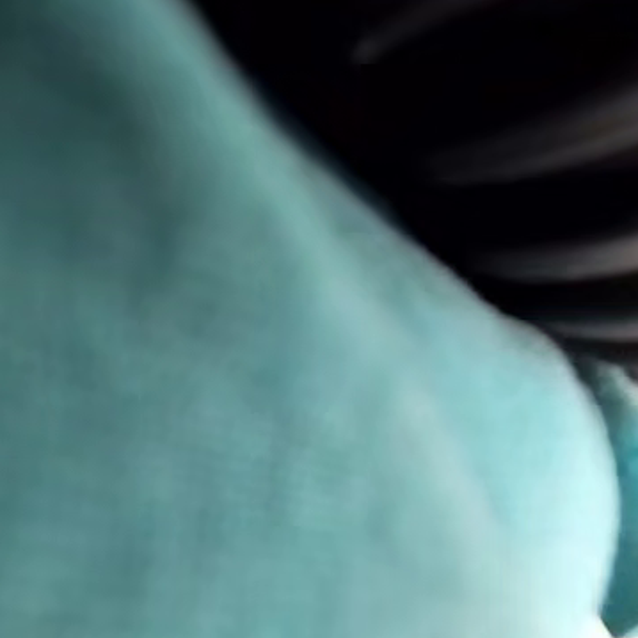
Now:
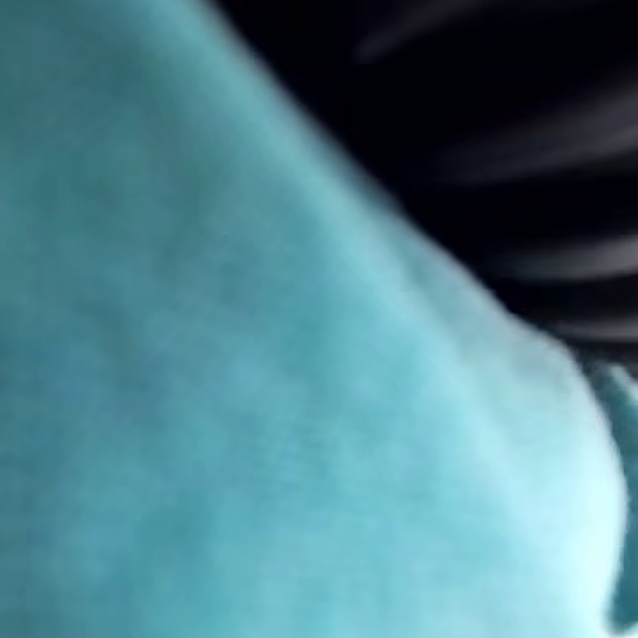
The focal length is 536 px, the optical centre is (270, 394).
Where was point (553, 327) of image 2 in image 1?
on the gripper
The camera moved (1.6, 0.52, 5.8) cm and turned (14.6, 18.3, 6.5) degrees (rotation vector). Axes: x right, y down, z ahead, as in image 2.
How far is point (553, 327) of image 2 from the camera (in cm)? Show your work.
Same point in image 1: it moves with the camera, so can't triangulate
Estimated depth ~ 7.7 cm
